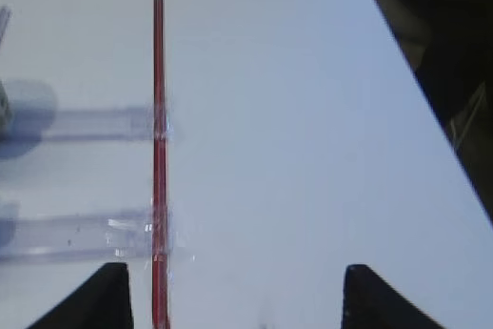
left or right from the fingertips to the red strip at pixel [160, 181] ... left
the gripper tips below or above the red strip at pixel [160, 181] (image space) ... below
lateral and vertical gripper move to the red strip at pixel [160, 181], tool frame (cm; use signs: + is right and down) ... -6.1, 7.2
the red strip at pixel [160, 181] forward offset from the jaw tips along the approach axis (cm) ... 25.0
